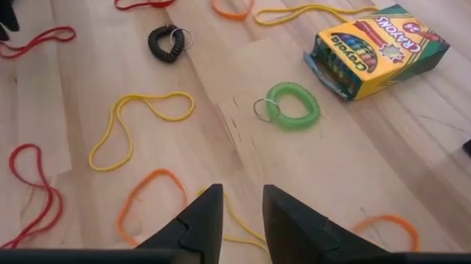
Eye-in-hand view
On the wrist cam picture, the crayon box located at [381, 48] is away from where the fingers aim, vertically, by 5.3 centimetres up.
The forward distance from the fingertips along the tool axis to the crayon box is 17.3 centimetres.
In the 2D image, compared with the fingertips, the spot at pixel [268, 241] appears lower.
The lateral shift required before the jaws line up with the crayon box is 13.8 centimetres to the right.
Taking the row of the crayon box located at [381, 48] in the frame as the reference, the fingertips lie below it.
